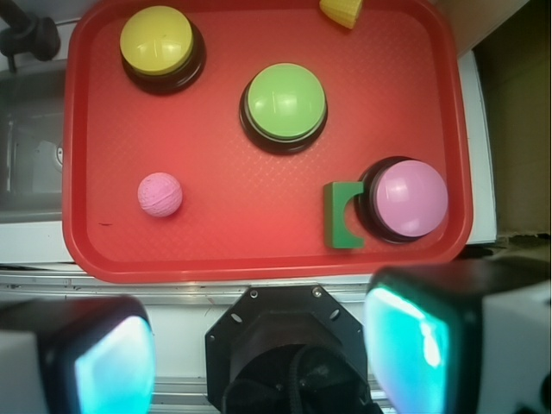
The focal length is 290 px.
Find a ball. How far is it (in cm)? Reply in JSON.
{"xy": [161, 194], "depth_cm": 26.2}
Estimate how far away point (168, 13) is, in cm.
27.7
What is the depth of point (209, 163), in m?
0.298
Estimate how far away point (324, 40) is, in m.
0.307
